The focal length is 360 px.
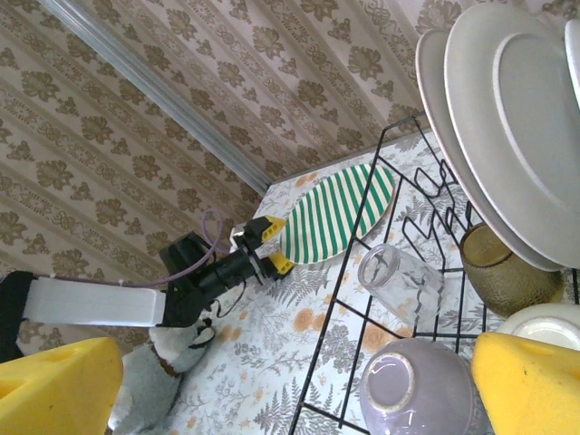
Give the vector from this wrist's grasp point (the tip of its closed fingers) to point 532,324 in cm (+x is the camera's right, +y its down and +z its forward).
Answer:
(17.7, 4.4, 16.6)

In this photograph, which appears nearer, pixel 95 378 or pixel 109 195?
pixel 95 378

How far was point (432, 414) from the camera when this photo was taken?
0.286m

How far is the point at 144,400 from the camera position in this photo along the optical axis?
633 millimetres

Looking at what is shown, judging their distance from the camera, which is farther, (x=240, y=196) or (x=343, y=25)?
(x=240, y=196)

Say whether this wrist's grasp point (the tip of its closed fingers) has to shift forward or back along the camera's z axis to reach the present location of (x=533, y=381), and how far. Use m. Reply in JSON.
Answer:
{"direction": "back", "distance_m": 0.021}

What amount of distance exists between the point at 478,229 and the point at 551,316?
9.1cm

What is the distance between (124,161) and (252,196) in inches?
14.49

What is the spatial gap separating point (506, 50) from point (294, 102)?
0.537 metres

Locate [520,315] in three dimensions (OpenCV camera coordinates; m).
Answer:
(0.180, 0.078, 0.276)

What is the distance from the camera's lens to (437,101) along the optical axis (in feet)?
0.876

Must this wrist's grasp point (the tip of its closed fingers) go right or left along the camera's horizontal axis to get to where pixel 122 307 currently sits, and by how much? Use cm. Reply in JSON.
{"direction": "left", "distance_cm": 24.6}

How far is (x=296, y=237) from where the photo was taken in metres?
0.732

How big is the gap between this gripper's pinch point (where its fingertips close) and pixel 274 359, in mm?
513

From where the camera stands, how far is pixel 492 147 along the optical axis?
0.258 meters

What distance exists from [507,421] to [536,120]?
0.917ft

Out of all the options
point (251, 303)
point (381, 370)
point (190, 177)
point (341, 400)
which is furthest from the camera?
point (190, 177)

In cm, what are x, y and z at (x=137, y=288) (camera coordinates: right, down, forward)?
(-23.2, 10.7, 52.6)

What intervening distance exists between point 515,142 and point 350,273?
346mm

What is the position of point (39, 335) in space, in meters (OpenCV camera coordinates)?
(-0.505, 0.236, 0.697)

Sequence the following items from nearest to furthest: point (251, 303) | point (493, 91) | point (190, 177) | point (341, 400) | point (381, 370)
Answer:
1. point (493, 91)
2. point (381, 370)
3. point (341, 400)
4. point (251, 303)
5. point (190, 177)

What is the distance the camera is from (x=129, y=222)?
0.837 metres

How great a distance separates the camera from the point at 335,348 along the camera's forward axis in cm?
49.4

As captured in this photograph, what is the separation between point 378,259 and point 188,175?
687 mm

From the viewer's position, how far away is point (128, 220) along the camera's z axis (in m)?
0.836

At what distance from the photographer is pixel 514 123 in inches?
10.53

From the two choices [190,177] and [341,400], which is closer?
[341,400]
